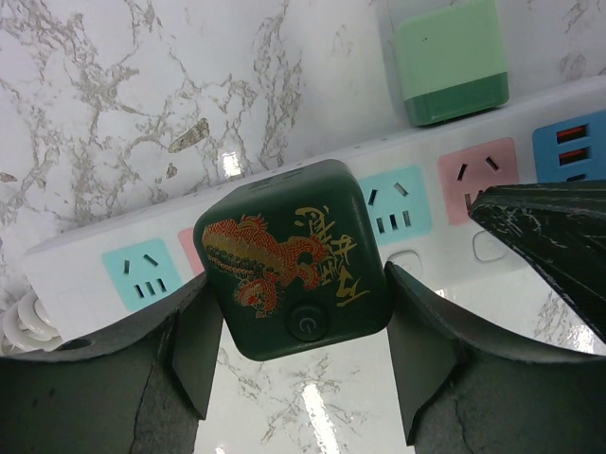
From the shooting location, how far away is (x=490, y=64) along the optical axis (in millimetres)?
156

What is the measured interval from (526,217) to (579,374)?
107 mm

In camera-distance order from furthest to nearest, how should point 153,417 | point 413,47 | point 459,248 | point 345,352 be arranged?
point 345,352
point 459,248
point 413,47
point 153,417

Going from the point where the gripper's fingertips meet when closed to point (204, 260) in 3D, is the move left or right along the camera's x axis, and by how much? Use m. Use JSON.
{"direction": "left", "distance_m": 0.031}

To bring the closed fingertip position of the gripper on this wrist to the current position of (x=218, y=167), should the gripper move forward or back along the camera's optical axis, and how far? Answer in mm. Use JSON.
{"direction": "forward", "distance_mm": 49}

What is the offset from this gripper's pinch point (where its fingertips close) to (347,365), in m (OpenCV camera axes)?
(0.026, 0.068, 0.085)

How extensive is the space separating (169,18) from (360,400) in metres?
0.246

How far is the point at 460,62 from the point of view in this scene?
156mm

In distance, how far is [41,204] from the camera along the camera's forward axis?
20.7 cm

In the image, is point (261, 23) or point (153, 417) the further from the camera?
point (261, 23)

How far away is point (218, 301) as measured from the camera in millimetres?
125

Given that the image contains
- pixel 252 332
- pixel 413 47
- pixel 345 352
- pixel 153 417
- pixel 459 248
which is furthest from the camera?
pixel 345 352

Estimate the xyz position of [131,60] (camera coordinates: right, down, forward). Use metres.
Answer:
(-0.088, -0.084, 0.183)

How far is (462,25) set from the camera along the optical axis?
152 mm

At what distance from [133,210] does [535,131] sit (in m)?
0.204

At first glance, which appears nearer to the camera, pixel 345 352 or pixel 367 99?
pixel 367 99

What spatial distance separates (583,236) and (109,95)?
0.715 feet

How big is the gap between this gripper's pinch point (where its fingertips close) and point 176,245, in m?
0.070

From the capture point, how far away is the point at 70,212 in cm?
20.8

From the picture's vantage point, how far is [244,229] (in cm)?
11.5

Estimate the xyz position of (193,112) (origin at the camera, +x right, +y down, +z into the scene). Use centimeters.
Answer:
(-5.9, -6.0, 19.0)

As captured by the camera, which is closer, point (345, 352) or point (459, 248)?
point (459, 248)

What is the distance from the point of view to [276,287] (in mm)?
120

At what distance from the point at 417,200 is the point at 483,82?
5.7cm

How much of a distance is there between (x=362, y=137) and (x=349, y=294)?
0.101 meters

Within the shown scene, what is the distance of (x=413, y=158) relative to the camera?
0.165m

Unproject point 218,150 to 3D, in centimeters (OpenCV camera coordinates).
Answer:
(-4.8, -4.1, 19.6)
